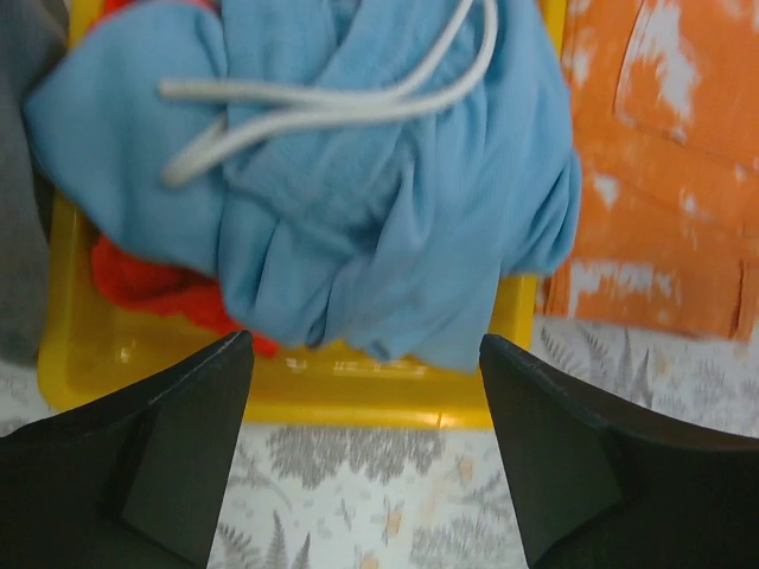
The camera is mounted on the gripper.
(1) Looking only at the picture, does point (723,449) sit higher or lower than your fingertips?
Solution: lower
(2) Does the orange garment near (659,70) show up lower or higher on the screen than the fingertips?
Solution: higher
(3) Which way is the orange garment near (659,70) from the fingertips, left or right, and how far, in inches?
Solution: right 7.5in
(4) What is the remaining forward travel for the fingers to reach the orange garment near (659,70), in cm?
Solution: 22.5cm
